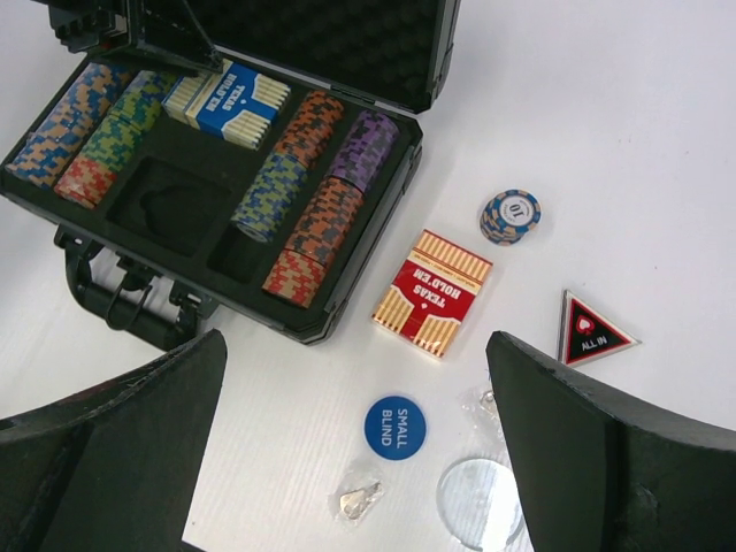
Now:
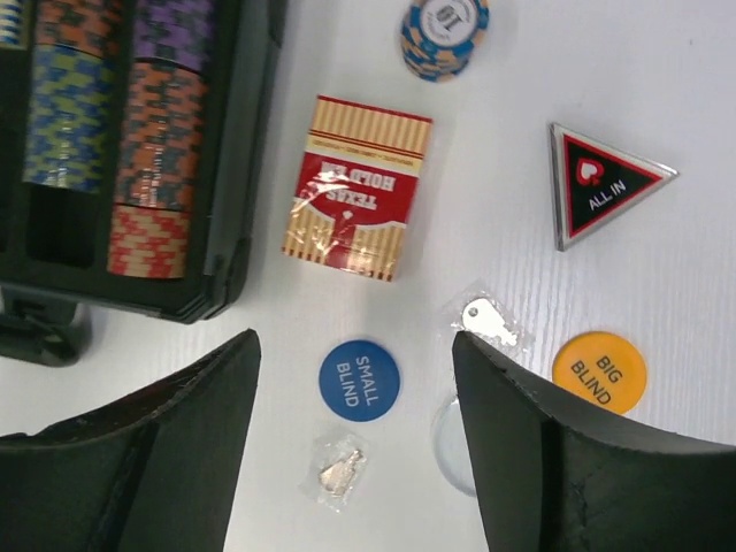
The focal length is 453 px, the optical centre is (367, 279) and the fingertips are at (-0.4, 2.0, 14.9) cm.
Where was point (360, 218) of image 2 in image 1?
[432, 310]
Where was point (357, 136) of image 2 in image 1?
[443, 259]
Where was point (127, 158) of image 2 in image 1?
[305, 225]
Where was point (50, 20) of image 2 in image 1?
[291, 142]
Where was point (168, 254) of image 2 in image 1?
[307, 289]
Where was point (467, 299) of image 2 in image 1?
[488, 388]
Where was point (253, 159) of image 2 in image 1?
[369, 253]
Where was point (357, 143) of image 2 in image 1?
[442, 263]
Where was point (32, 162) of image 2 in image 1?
[245, 210]
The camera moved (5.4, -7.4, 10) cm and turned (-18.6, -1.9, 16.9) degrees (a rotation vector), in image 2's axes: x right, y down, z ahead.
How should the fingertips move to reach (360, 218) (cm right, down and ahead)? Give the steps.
In image 1: (432, 310)
Lens distortion: small
Without the rotation = (432, 310) rotated by (18.6, 1.9, -16.9) degrees = (434, 138)
Shift in y = 138 - 218 = -80 px
Pixels from centre = 138 - 279 = -141 px
Depth = (focal length · move down - pixels from centre · move ahead) / shift = (453 · (-7.4) - (-141) · 10) / (-80) = (-3352.2 - (-1410)) / (-80) = -1942.2 / (-80) = 24.3 cm
Right of the camera = (x - centre x) · depth / focal length = (360 - 367) · 24.3 / 453 = -0.4 cm
Down from the camera = (y - centre y) · depth / focal length = (218 - 279) · 24.3 / 453 = -3.3 cm
Offset = (right, down, depth) - fingertips = (-0.4, -3.3, 24.3) - (-0.4, 2.0, 14.9) = (0.0, -5.3, 9.4) cm
Is that point where the fingertips would close? no
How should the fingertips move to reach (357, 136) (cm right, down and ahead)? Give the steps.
In image 1: (443, 259)
Lens distortion: small
Without the rotation = (443, 259) rotated by (18.6, 1.9, -16.9) degrees = (432, 79)
Shift in x = 432 - 357 = 75 px
Pixels from centre = 432 - 367 = 65 px
Depth = (focal length · move right - pixels from centre · move ahead) / shift = (453 · 5.4 - 65 · 10) / 75 = (2446.2 - 650) / 75 = 1796.2 / 75 = 23.9 cm
Right of the camera = (x - centre x) · depth / focal length = (357 - 367) · 23.9 / 453 = -0.5 cm
Down from the camera = (y - centre y) · depth / focal length = (136 - 279) · 23.9 / 453 = -7.5 cm
Offset = (right, down, depth) - fingertips = (-0.5, -7.5, 23.9) - (-0.4, 2.0, 14.9) = (-0.1, -9.5, 9.0) cm
Is that point where the fingertips would close? no
